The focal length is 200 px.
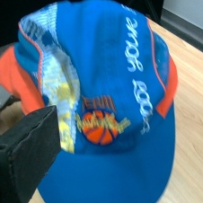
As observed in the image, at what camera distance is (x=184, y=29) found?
63.69 inches

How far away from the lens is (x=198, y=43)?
1.533 meters

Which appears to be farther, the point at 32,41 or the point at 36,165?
the point at 32,41

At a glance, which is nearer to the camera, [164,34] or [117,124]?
[117,124]

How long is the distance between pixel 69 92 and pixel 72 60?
31mm

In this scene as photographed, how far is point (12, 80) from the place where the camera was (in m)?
0.207

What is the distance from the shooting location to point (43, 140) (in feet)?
0.261

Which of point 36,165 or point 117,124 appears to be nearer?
point 36,165

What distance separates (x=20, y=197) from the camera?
66mm

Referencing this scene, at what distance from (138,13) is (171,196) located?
0.273 meters

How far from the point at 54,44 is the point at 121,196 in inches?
5.81

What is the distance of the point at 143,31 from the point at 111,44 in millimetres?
34

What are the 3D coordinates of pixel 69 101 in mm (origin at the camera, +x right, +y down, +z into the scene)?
(-27, 0, 176)

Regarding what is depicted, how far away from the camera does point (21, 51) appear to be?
19.9 cm

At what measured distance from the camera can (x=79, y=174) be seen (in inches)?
7.07

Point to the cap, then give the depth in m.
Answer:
(117, 101), 0.155 m

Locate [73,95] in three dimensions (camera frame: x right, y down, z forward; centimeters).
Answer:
(-2.4, -0.5, 17.4)

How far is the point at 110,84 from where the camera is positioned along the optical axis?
0.158 meters
